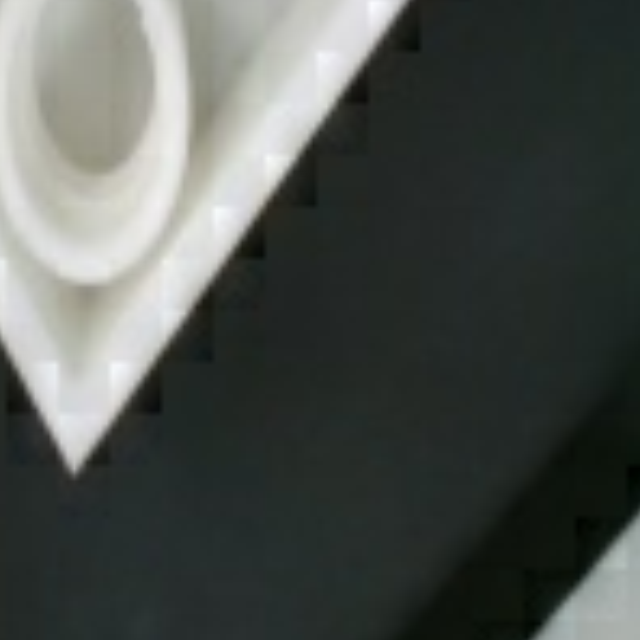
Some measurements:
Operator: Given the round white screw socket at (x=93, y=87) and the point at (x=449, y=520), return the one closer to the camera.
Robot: the round white screw socket at (x=93, y=87)
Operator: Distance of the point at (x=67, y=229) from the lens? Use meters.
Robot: 0.182 m from the camera.
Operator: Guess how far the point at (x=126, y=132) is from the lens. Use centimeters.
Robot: It's roughly 20.8 cm from the lens.
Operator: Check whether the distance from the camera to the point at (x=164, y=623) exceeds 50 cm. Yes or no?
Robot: no
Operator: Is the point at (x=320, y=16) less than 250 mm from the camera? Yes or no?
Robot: yes
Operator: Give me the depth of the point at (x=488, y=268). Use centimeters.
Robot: Approximately 23.0 cm.
